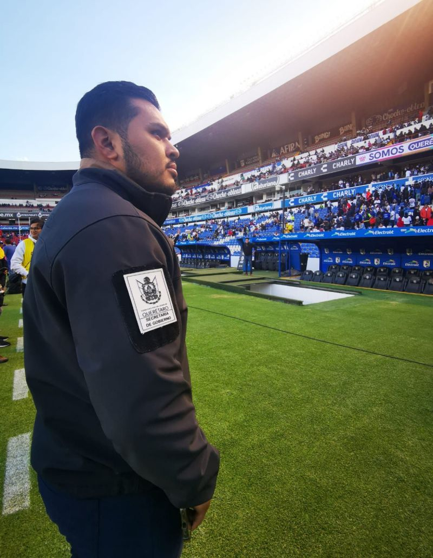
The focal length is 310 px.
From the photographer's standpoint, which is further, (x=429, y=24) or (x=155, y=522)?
(x=429, y=24)

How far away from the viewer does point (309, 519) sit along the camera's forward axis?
1.81m

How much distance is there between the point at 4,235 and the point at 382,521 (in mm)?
54153

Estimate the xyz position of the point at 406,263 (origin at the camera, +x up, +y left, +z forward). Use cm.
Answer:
(56, -683, 1110)

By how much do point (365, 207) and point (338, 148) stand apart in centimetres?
1159

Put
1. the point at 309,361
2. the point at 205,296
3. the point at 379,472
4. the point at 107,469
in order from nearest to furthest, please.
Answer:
the point at 107,469, the point at 379,472, the point at 309,361, the point at 205,296

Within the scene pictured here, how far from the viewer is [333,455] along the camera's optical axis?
2.34 m

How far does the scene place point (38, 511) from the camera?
6.38 feet

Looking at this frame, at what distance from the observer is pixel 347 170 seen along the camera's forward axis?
25906 mm

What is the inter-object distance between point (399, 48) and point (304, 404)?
26.4 metres

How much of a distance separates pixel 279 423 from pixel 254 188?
30447 mm

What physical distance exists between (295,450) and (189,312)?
17.5ft

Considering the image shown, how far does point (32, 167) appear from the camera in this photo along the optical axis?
48.0 meters

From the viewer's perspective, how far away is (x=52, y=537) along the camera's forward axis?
1765 millimetres

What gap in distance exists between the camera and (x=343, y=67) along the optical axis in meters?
22.3

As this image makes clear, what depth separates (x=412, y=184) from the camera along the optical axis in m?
16.0

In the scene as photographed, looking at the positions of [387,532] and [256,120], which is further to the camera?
[256,120]

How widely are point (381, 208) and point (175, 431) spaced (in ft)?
55.9

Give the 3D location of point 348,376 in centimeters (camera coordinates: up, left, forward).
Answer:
(-116, -158, 369)

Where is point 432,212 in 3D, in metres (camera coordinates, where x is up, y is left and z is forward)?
(2.21, -7.21, 10.27)

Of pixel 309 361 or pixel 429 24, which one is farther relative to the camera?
pixel 429 24

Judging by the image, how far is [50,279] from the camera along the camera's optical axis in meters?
0.76

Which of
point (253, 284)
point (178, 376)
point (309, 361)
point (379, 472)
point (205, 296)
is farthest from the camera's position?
point (253, 284)
